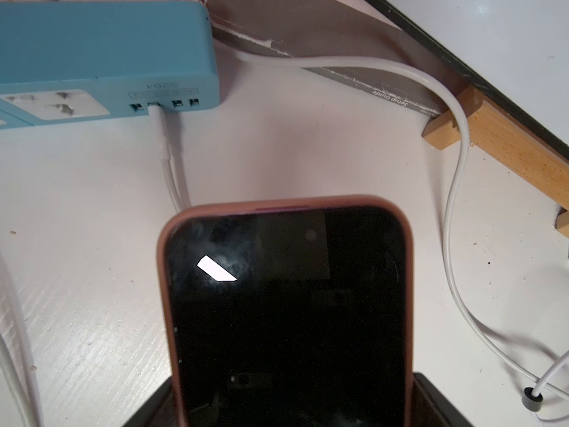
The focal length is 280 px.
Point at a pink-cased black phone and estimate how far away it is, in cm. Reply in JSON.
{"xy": [288, 304], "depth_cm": 7.8}
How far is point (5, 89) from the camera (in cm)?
11.8
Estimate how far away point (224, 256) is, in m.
0.076
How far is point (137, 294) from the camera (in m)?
0.172
